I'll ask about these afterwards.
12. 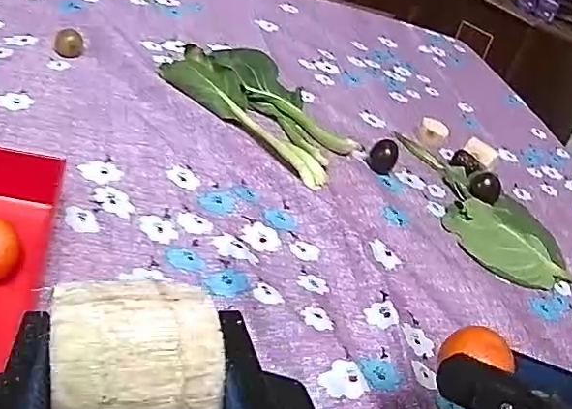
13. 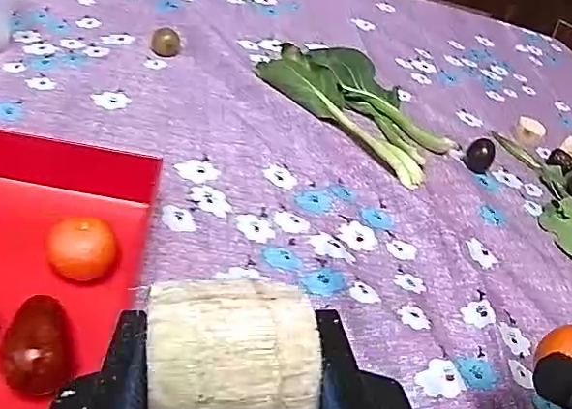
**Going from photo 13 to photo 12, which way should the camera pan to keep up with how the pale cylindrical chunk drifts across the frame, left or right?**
left

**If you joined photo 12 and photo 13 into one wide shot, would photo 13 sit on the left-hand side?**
yes

